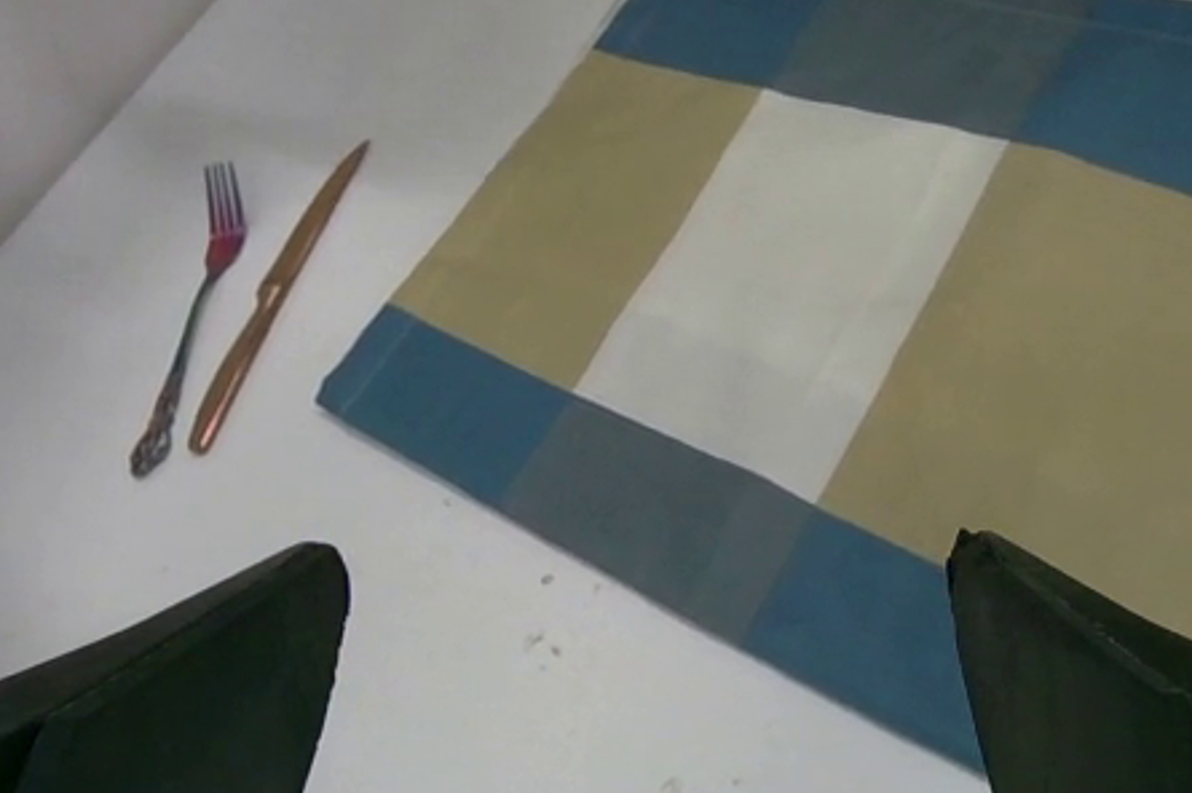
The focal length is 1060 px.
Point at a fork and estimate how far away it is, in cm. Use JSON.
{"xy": [229, 229], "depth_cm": 64.7}
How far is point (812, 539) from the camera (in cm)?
42.8
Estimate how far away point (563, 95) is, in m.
0.606
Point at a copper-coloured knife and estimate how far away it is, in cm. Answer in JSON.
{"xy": [317, 215], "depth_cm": 62.8}
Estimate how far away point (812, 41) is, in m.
0.562
